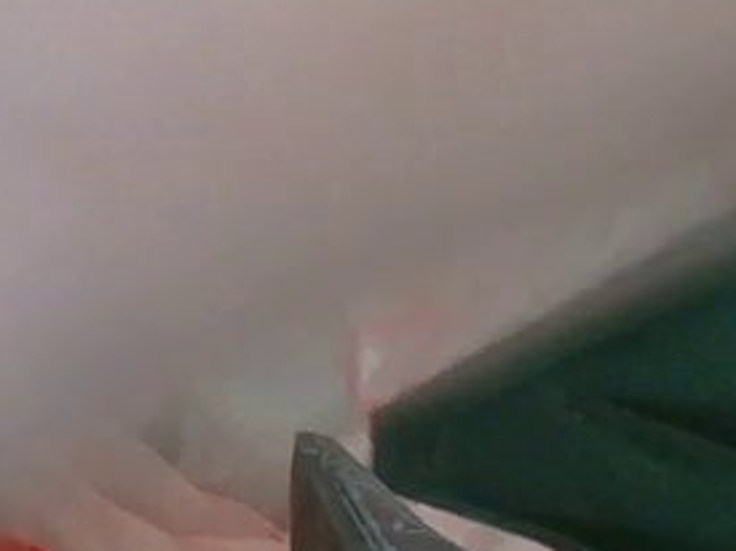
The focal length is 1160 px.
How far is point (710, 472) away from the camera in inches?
6.24

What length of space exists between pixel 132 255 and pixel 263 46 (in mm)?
63

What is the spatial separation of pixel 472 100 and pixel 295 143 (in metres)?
0.052

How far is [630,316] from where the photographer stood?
15.7 centimetres

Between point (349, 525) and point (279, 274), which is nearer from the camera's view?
point (349, 525)

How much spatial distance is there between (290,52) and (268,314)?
6.6 centimetres

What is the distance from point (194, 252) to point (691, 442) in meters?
0.152

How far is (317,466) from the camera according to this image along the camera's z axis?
0.127 metres

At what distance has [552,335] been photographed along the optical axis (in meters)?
0.163

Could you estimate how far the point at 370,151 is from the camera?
30.6 cm

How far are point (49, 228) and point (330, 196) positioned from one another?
0.075 metres

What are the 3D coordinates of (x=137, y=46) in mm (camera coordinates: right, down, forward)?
(-55, -54, 272)

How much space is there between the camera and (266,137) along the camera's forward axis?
29.1 cm

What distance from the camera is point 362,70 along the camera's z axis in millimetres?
304

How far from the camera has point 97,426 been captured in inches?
10.47

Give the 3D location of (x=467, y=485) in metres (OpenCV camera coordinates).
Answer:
(0.014, 0.031, 0.174)

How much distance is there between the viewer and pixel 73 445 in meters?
0.261

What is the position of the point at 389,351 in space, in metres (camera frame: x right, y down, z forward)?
(0.004, 0.020, 0.301)

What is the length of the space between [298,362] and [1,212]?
0.083 m

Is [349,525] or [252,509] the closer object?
[349,525]
